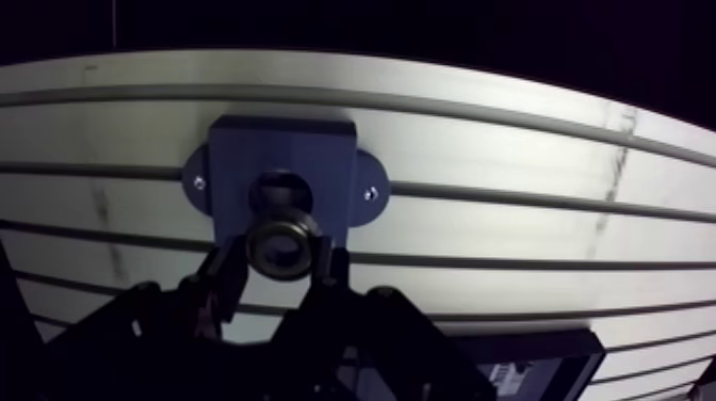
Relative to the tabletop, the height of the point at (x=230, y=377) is 0.157 meters.
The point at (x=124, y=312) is 0.130 meters above the tabletop.
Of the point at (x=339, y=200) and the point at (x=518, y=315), the point at (x=339, y=200) is higher.
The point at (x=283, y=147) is 0.023 meters above the tabletop.
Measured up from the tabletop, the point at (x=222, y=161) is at 0.024 meters.
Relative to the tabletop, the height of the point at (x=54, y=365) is 0.158 meters.
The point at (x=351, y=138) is 0.024 meters above the tabletop.
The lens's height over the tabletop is 0.216 meters.
